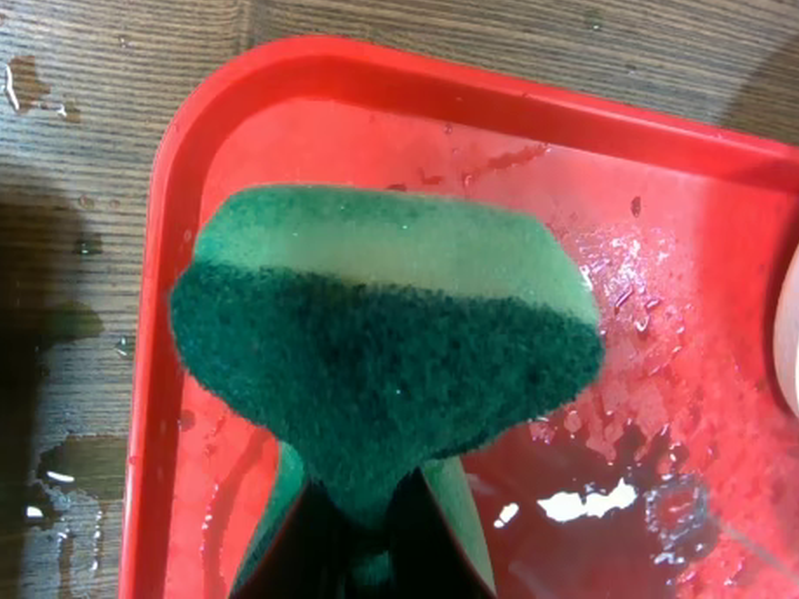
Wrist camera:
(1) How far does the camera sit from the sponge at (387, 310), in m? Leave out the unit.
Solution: 0.069
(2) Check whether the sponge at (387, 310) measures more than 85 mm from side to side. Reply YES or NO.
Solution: NO
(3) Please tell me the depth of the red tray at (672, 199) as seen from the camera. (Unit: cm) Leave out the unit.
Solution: 21.3
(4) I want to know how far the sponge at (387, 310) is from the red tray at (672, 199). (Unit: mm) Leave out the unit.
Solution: 186
